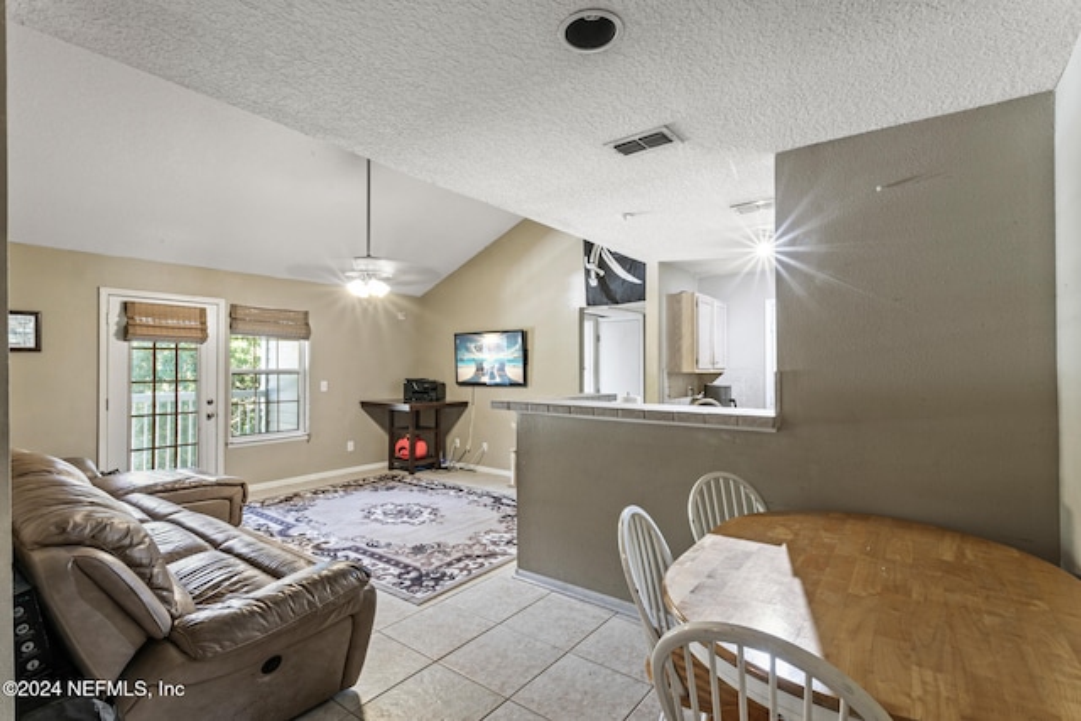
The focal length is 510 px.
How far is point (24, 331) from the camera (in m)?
4.066
